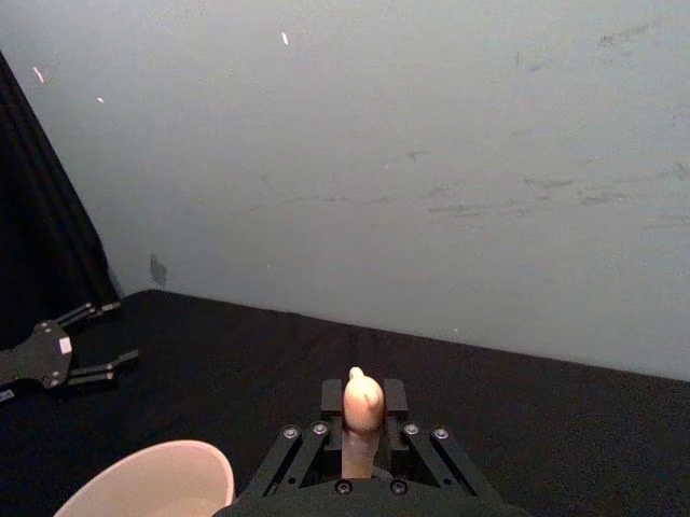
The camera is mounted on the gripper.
> Which of these two is further from the camera: the point at (x=28, y=144), the point at (x=472, y=102)?
The point at (x=28, y=144).
> Find out if the point at (x=33, y=37) is farther than 200 centimetres from the camera
Yes or no?
No.
> How far is the point at (x=516, y=131) from where the picture was taken? Give it in centimetres. A rough figure will do.
36 centimetres.
> How far off is the point at (x=689, y=363) from whoever took this picture? Give it in centimetres. A rough figure will do.
36 centimetres.
> Looking at this photo, is the point at (x=263, y=166) or the point at (x=390, y=134) farther from where the picture was taken?
The point at (x=263, y=166).
> How far apart, point to point, are the point at (x=28, y=144) and the point at (x=263, y=166)? Give it in centimetres. A rough figure will do.
62 centimetres.
> How far does the point at (x=390, y=134) sit from the point at (x=689, y=363)? Give it in centimetres. A rough figure will do.
34 centimetres.
